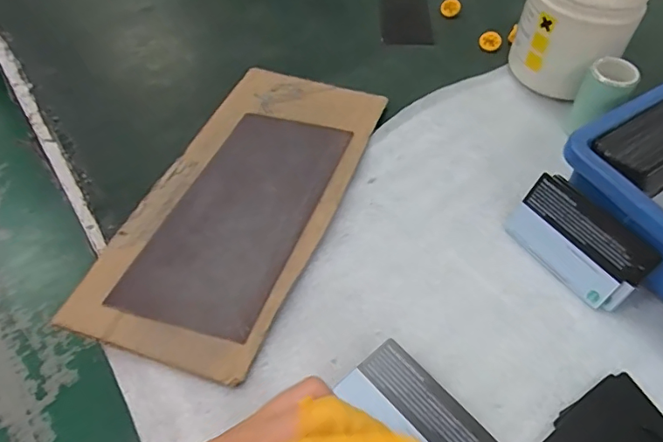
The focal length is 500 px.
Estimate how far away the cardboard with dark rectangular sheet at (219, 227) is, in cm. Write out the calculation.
Opposite edges: (296, 76), (143, 356)
True size ≈ 24.1 cm
Size in the image = sqrt((296 - 143)^2 + (356 - 76)^2) = 319 px
Distance = focal length * true size / size in the image = 500 * 24.1 / 319 = 37.8 cm
